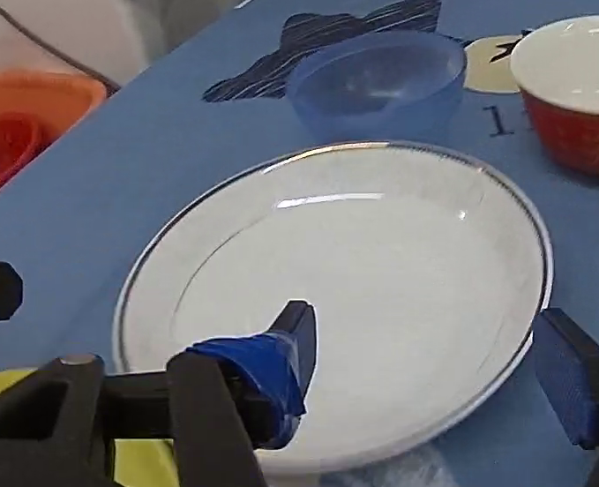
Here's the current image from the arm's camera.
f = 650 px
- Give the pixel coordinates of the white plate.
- column 337, row 288
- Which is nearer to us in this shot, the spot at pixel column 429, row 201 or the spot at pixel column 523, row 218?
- The spot at pixel column 523, row 218.
